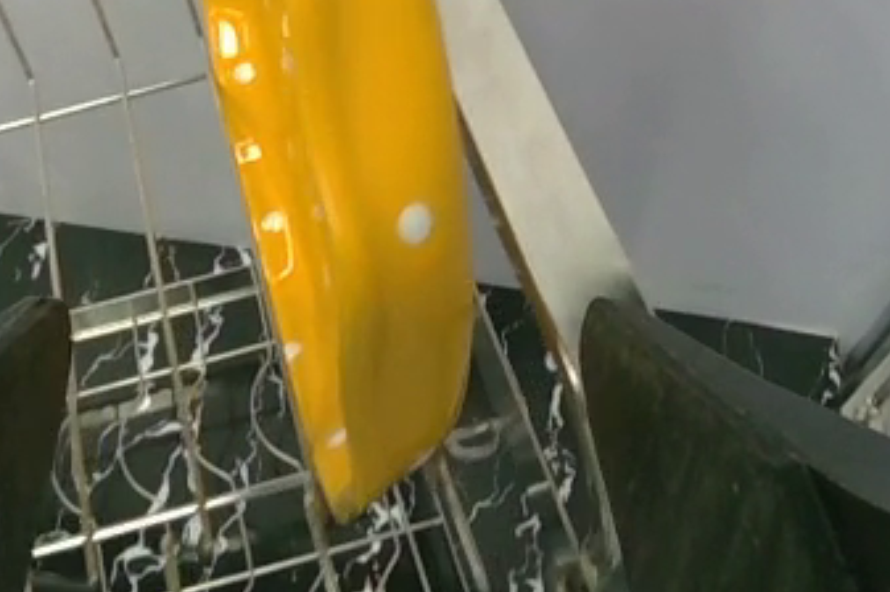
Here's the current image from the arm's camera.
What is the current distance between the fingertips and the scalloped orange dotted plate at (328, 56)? It's 3.8 cm.
